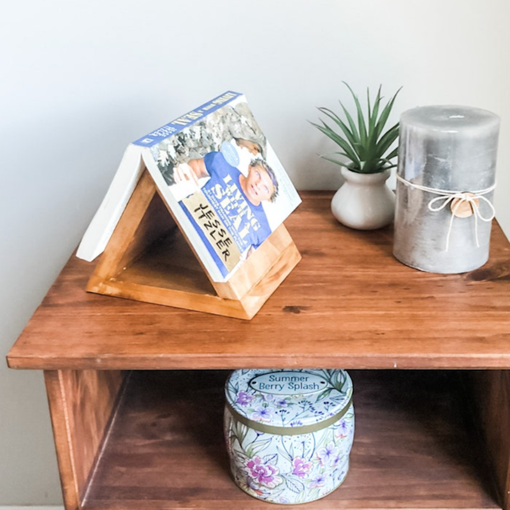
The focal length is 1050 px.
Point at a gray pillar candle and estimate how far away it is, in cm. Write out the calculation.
Pixel: (445, 187)
Edges: (438, 271), (452, 106)
Span in the image = √((452 − 438)² + (271 − 106)²) = 166 px
True span ≈ 15.0 cm
Distance from the camera = focal length × true span / span in the image = 1050 × 15.0 / 166 = 94.9 cm
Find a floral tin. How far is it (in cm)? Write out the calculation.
Pixel: (289, 432)
Edges: (288, 503), (291, 371)
Span in the image = √((291 − 288)² + (503 − 371)²) = 132 px
True span ≈ 12.1 cm
Distance from the camera = focal length × true span / span in the image = 1050 × 12.1 / 132 = 96.2 cm
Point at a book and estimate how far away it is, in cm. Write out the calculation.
Pixel: (204, 185)
Edges: (99, 206), (283, 167)
Span in the image = √((283 − 99)² + (206 − 167)²) = 188 px
True span ≈ 16.5 cm
Distance from the camera = focal length × true span / span in the image = 1050 × 16.5 / 188 = 92.2 cm
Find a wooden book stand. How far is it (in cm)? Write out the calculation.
Pixel: (178, 267)
Edges: (106, 248), (280, 282)
Span in the image = √((280 − 106)² + (282 − 248)²) = 177 px
True span ≈ 16.1 cm
Distance from the camera = focal length × true span / span in the image = 1050 × 16.1 / 177 = 95.5 cm
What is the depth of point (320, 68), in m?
1.119
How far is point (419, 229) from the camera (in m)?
0.967
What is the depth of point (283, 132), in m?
1.151
